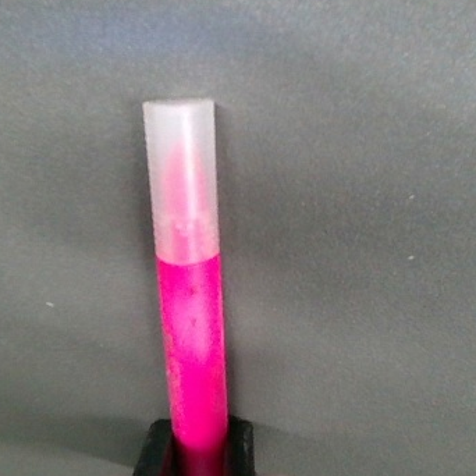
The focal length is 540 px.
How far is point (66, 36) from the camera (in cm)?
11.9
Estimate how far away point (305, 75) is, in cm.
12.0
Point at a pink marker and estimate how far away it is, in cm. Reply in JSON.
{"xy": [178, 125], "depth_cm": 11.4}
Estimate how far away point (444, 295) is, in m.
0.14
